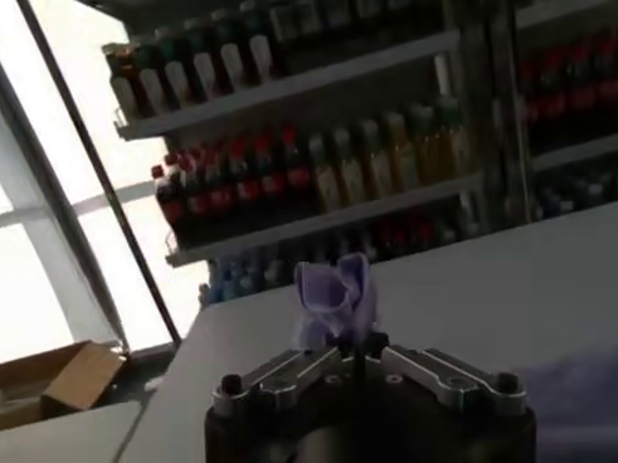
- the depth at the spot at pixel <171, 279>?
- 1890 millimetres from the camera.
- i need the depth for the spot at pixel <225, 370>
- Somewhere near 479 millimetres.
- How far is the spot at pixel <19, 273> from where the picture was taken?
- The spot at pixel <19, 273> sits about 2005 millimetres away.
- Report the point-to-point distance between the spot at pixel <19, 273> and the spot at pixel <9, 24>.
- Around 1075 millimetres, point to point.
